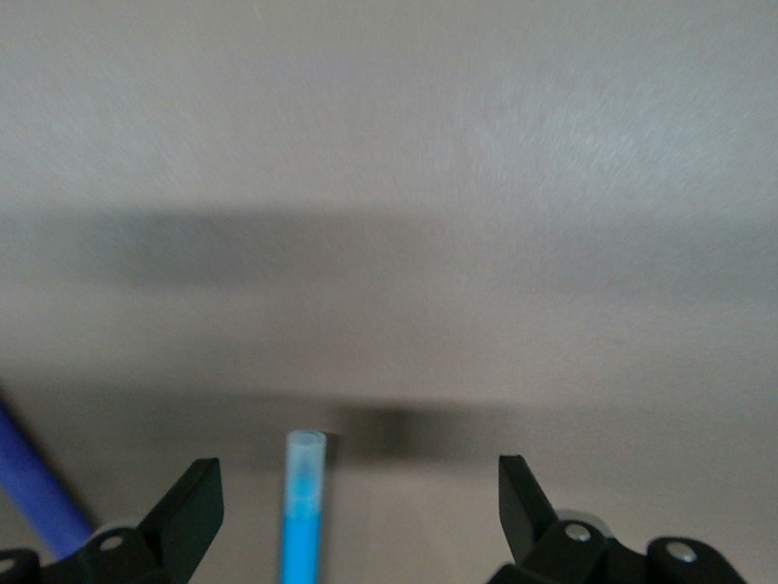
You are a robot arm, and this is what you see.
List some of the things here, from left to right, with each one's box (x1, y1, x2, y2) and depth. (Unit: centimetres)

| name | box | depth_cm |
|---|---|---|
| dark blue tube | [0, 404, 92, 558] | 19.9 |
| light blue tube | [281, 429, 326, 584] | 19.5 |

